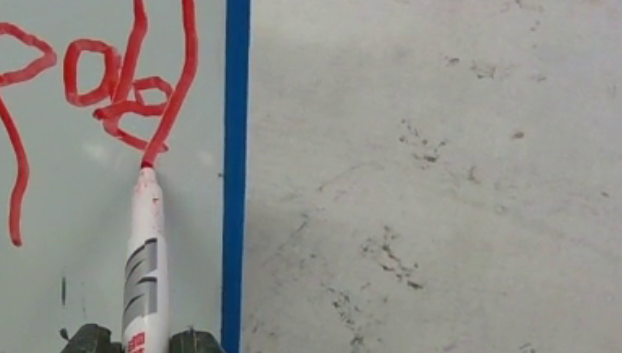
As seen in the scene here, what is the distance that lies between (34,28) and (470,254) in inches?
7.93

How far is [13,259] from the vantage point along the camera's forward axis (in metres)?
0.202

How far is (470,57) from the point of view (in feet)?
1.161

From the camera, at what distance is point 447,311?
0.295 metres

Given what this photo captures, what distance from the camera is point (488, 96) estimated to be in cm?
34.5

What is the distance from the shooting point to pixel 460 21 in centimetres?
36.3

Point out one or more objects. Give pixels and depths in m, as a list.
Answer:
- marker (145, 272): 0.150 m

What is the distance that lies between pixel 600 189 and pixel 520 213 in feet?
0.119

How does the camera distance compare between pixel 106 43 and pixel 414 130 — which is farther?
pixel 414 130

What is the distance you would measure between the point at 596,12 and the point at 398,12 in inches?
3.59

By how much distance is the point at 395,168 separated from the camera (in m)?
0.323

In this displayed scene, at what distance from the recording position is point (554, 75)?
35.4 cm

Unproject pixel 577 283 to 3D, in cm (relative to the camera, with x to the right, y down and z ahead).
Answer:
(10.5, 4.4, 30.7)

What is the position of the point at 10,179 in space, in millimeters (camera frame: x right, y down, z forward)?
(-86, 0, 192)

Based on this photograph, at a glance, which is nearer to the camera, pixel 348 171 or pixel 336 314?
pixel 336 314

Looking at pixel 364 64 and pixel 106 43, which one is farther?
pixel 364 64

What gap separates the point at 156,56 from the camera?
0.183 metres

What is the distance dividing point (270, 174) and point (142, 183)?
0.436 feet
